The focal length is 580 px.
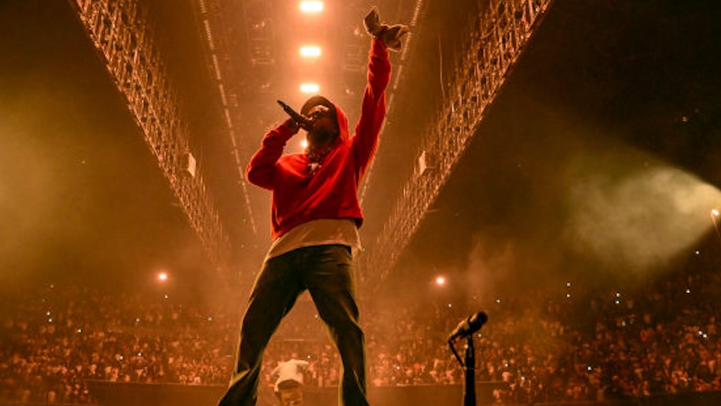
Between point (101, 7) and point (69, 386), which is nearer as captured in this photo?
point (101, 7)

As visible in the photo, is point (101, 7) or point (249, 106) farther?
point (249, 106)

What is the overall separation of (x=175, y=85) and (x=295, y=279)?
9345 millimetres

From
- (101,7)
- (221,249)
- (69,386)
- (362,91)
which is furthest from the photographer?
(221,249)

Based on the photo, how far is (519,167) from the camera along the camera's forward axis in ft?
36.9

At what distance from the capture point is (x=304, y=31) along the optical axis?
10.2 m

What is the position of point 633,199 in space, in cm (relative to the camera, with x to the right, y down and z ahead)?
(614, -11, 1411)

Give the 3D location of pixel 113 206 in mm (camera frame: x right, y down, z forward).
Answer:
(-5565, 75, 12439)

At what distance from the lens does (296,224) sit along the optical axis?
3.01 metres

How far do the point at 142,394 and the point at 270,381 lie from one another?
4.86 metres

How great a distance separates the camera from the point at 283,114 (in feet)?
42.7

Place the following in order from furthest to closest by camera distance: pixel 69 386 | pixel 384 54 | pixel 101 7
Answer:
pixel 69 386 → pixel 101 7 → pixel 384 54

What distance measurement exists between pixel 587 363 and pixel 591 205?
4.30m

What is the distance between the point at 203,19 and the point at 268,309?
7.68 m

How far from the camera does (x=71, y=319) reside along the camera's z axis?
55.3 ft

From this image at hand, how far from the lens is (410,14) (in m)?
9.71

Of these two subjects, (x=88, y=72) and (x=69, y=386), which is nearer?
(x=88, y=72)

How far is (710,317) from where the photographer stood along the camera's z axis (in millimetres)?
14805

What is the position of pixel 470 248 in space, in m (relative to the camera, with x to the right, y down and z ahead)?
(2.93, 1.25, 16.61)

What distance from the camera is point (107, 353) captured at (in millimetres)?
16483

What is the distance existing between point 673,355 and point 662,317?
1.33 metres

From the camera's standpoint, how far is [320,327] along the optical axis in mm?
24143

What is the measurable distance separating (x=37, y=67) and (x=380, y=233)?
549 inches
